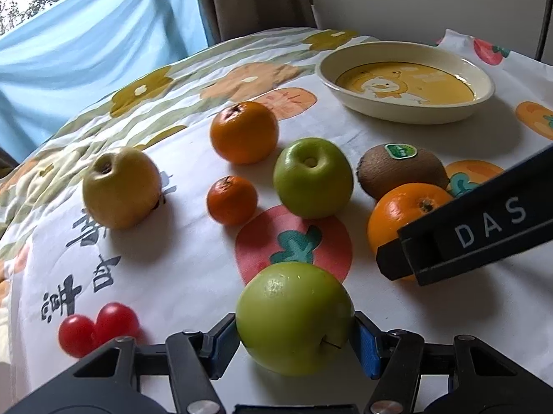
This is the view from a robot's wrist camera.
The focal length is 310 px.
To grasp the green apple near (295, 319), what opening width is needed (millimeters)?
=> Side to side, the width of the green apple near (295, 319) is about 49 mm.
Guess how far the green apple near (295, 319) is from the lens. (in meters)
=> The distance between the lens and the green apple near (295, 319) is 0.117 m.
